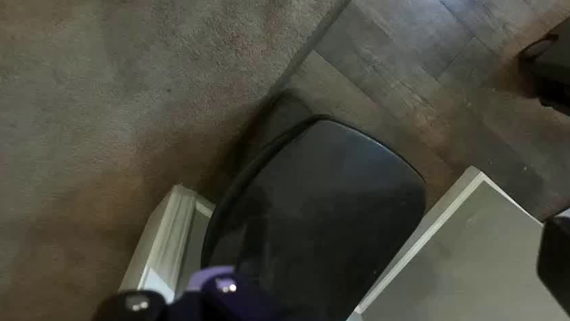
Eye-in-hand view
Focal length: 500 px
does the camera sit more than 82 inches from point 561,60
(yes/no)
No.

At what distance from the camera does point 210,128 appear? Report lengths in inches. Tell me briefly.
Approximately 48.4 inches.

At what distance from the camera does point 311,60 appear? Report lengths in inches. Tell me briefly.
About 47.3 inches.

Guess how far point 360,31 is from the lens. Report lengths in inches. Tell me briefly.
46.8 inches from the camera.

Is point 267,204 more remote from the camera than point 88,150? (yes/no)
No.

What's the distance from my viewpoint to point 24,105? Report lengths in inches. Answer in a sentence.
Point 24,105 sits about 45.9 inches away.

